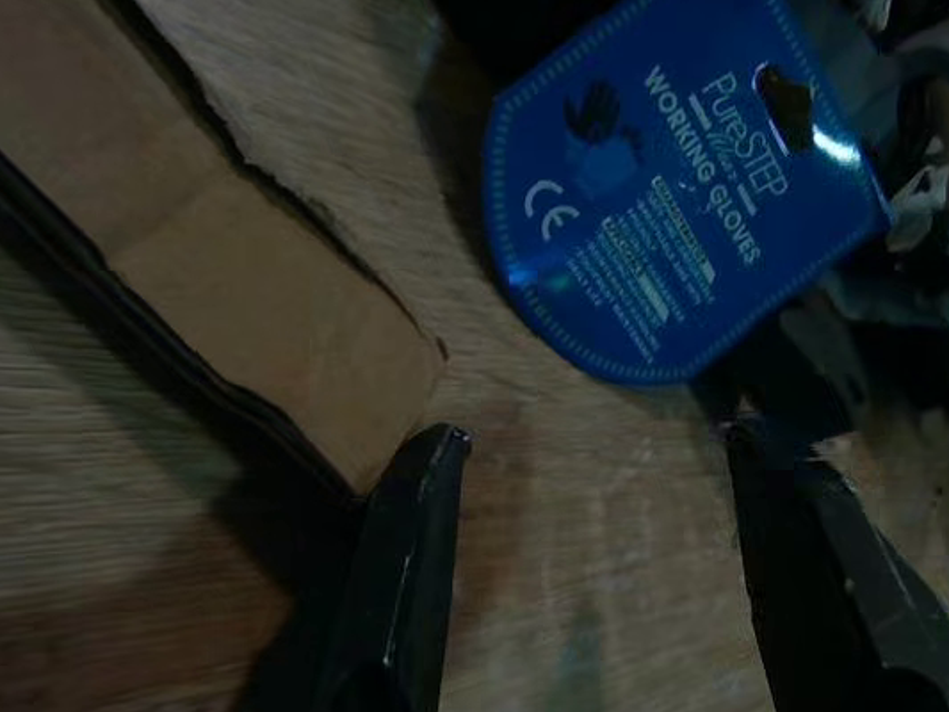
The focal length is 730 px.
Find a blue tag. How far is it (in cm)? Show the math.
Location: (657, 218)
Endpoints: (511, 298), (819, 67)
Apparent span = √((819 - 511)² + (298 - 67)²) = 385 px
Physical span ≈ 6.8 cm
Distance from the camera = focal length · physical span / apparent span = 730 · 6.8 / 385 = 12.9 cm
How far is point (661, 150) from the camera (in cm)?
12.3
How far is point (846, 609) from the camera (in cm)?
6.9
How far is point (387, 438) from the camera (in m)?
0.09
